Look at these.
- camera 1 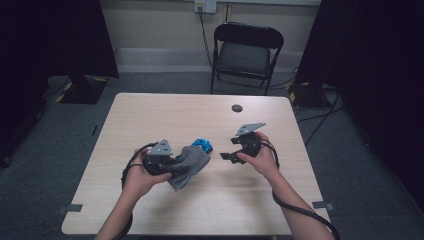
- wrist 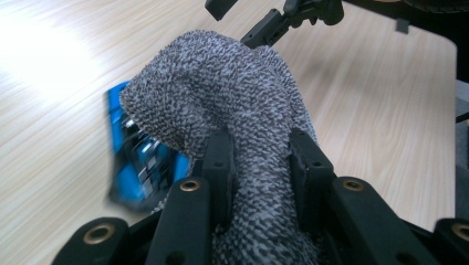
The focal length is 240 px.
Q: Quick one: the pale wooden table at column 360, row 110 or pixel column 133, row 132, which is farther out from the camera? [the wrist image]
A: The pale wooden table at column 360, row 110.
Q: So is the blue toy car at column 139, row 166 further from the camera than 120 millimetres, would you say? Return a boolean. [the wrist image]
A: True
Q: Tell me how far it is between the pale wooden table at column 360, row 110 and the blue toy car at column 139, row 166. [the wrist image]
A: About 248 millimetres.
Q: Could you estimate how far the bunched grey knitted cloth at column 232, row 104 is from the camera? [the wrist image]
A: About 82 millimetres.
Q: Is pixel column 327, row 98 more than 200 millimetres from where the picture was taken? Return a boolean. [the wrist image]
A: True
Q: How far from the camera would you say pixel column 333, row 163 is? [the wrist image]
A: About 235 millimetres.
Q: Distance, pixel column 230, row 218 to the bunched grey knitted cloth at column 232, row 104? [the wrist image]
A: About 37 millimetres.
